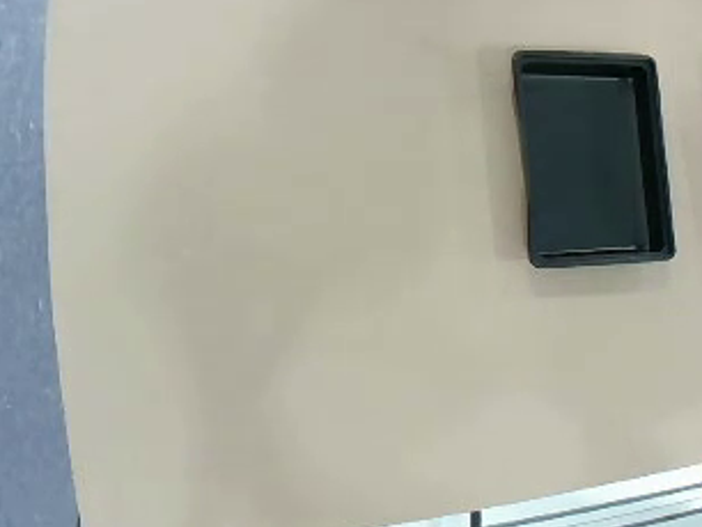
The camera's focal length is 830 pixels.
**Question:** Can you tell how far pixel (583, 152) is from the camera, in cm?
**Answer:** Depth: 71.6 cm.

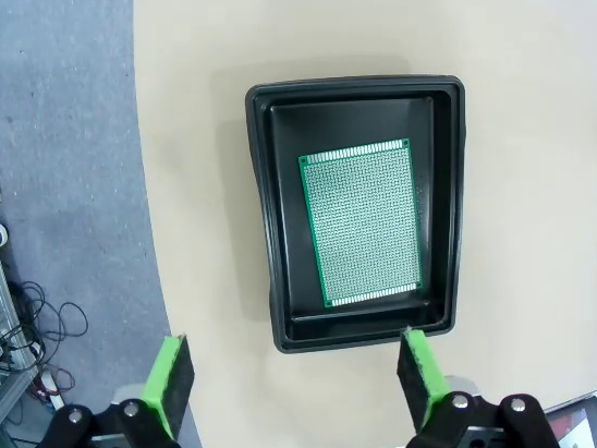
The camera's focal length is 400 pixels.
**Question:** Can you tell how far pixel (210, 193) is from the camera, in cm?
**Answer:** Depth: 27.4 cm.

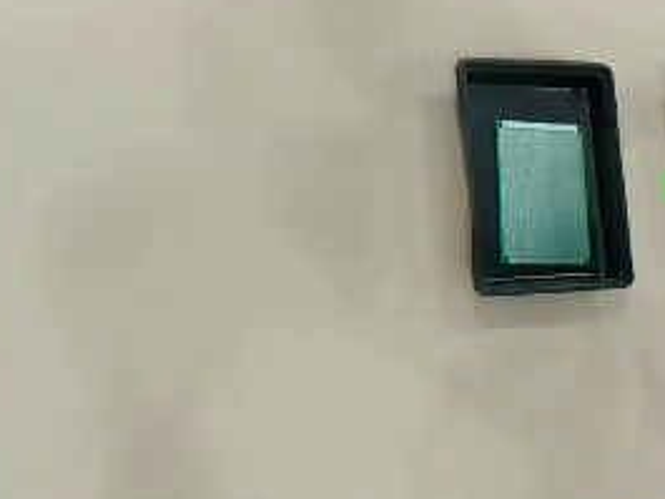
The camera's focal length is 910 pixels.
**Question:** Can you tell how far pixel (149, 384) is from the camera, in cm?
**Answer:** Depth: 64.9 cm.

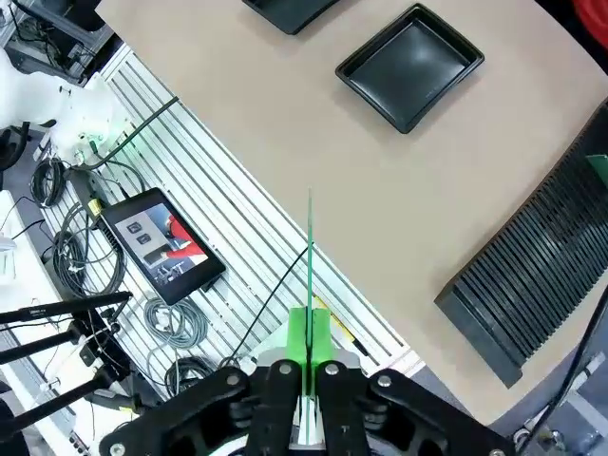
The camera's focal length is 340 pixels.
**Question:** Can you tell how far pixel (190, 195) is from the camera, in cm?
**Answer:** Depth: 68.1 cm.

